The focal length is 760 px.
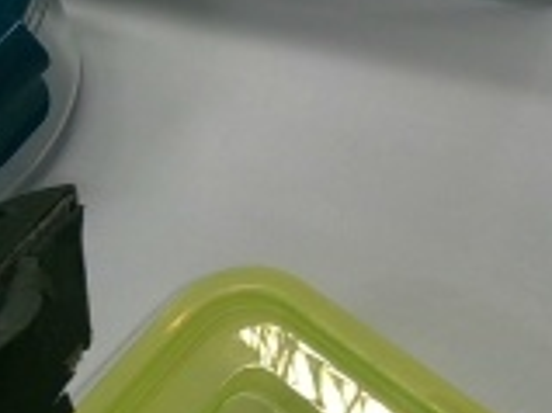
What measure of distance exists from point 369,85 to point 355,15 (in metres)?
0.04

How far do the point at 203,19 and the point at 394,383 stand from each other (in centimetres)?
17.4

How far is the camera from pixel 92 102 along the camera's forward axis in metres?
0.30

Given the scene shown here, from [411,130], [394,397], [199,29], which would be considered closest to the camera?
[394,397]

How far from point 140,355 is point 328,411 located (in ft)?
0.19

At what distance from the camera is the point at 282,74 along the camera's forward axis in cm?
28.2

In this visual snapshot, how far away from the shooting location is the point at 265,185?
259 millimetres

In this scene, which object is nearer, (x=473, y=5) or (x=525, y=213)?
(x=525, y=213)

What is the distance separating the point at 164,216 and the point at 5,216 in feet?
0.57

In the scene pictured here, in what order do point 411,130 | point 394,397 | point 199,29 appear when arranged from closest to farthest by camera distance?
point 394,397 → point 411,130 → point 199,29

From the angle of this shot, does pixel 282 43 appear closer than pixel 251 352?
No

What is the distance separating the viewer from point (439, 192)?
0.785 ft

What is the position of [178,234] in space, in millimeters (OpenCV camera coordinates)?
(-32, 9, 258)

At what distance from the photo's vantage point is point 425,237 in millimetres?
233

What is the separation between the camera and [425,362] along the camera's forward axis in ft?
0.70

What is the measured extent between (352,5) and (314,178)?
8.0 cm

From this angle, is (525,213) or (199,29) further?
(199,29)

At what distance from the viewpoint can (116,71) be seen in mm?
308

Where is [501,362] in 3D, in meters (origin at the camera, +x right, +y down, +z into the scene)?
(0.063, 0.043, 0.207)

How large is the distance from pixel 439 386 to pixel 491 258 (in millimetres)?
43

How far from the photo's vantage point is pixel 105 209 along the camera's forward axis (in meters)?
0.27

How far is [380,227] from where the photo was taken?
0.784 ft

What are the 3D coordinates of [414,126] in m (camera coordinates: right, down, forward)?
(0.048, -0.027, 0.255)
